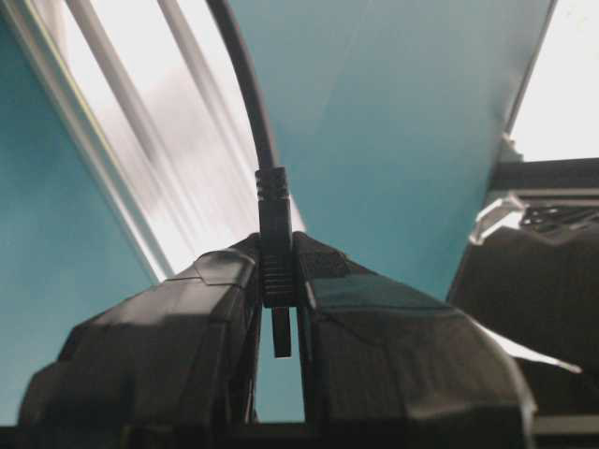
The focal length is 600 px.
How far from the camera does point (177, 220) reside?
21.3cm

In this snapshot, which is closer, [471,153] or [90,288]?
[90,288]

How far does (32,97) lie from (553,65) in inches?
12.83

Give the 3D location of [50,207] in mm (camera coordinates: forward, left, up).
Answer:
(195, 78, 4)

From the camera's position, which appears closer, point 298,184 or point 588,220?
point 298,184

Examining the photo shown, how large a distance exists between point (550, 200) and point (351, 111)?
0.399 ft

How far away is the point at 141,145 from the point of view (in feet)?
0.668

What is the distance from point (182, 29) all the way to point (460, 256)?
0.202 meters

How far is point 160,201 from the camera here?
20.9cm

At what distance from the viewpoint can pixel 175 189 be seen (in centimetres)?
21.2

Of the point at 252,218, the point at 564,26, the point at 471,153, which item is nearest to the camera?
the point at 252,218

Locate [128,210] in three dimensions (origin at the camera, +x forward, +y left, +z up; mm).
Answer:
(206, 55, 3)

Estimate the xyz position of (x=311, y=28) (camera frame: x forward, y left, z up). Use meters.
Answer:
(0.260, -0.010, 0.083)

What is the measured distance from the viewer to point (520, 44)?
35.9 cm

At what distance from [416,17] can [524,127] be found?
11.0 cm

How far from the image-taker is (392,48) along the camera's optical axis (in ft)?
0.960

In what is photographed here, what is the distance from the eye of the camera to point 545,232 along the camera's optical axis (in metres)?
0.334

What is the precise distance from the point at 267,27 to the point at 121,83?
0.076 m

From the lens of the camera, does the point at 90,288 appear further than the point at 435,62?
No

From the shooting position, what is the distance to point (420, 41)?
0.305 metres

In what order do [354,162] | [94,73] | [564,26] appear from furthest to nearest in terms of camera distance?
1. [564,26]
2. [354,162]
3. [94,73]

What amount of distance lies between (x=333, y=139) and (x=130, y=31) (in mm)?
107

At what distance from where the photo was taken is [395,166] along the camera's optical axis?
0.978 ft
